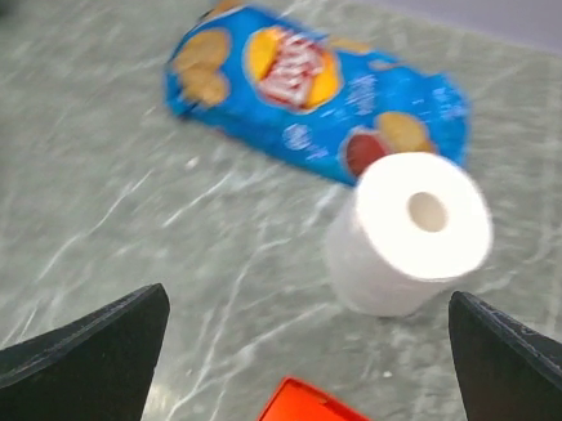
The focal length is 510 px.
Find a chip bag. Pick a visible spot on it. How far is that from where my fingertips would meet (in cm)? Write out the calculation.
Where the fingertips would meet: pixel (305, 301), depth ≈ 14.9 cm
Chip bag: pixel (329, 103), depth ≈ 48.9 cm
Forward = object depth − fingertip depth = 48.9 − 14.9 = 34.0 cm
Right of the fingertips ≈ 0.9 cm
Down from the fingertips ≈ -15.1 cm
Total distance = √(forward² + right² + down²) = √(34.0² + 0.9² + (-15.1)²) = 37.2 cm
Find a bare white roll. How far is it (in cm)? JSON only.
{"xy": [411, 231], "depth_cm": 37.7}
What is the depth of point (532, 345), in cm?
9.9
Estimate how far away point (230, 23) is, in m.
0.48
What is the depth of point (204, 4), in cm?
54.8
